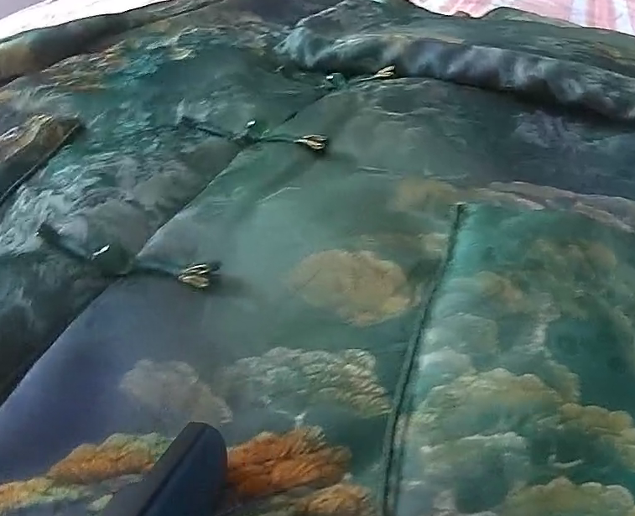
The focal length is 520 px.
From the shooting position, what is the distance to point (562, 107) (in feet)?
0.764

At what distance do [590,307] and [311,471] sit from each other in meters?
0.090

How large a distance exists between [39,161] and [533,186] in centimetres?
21.8

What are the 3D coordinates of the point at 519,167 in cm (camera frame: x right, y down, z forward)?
(8.3, -3.9, 19.9)

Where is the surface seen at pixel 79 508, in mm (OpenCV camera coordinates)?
(-57, 54, 97)

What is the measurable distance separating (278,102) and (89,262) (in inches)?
5.07

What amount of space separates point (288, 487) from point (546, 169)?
0.167 m

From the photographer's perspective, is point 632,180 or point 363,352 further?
point 632,180

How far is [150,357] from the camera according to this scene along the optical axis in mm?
128

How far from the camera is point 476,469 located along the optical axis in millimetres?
100

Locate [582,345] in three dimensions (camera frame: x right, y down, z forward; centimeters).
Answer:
(7.0, 2.4, 12.2)

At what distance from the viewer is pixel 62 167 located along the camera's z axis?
20.5 cm

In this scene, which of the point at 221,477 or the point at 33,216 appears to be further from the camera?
the point at 33,216

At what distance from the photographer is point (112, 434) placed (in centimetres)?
11.2

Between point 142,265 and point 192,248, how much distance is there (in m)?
0.017

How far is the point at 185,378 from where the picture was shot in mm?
123

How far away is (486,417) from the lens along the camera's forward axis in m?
0.109

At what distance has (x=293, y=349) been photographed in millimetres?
129

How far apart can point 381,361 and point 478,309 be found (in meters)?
0.031

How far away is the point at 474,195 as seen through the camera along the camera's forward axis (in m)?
0.172

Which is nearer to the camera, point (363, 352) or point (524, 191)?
point (363, 352)
